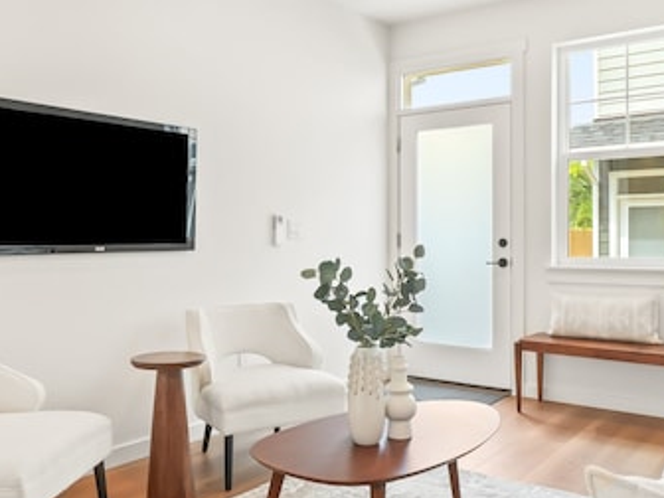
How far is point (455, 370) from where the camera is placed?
509 cm

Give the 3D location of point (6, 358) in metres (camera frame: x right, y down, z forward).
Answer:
(-1.40, 0.47, 2.99)

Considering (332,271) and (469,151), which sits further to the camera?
(469,151)

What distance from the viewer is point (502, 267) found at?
4830 millimetres

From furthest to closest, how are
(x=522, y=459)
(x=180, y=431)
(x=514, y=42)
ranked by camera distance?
1. (x=514, y=42)
2. (x=522, y=459)
3. (x=180, y=431)

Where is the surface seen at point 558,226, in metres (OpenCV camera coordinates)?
(1.54, -0.16, 4.62)

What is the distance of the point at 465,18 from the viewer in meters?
4.92

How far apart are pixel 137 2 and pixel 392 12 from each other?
7.03 ft

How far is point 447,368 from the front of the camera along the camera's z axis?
5.14 meters

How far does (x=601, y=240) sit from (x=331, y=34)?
2.29 metres

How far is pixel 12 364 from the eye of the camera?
9.85 feet

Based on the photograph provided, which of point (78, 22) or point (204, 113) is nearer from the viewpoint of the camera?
point (78, 22)

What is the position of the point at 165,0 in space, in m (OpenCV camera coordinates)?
(-0.88, -1.31, 3.60)

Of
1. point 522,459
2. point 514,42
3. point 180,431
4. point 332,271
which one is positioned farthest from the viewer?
point 514,42

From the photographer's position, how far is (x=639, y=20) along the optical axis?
13.9 ft

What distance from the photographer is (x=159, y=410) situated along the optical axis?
2.90m

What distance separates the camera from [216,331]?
11.7 ft

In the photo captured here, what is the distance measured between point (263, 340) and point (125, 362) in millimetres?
712

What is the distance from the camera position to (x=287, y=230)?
14.2 ft

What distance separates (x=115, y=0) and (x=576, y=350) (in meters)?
3.24

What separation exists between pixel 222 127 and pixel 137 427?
1.69 m

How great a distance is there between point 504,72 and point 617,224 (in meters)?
1.32

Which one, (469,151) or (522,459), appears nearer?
(522,459)
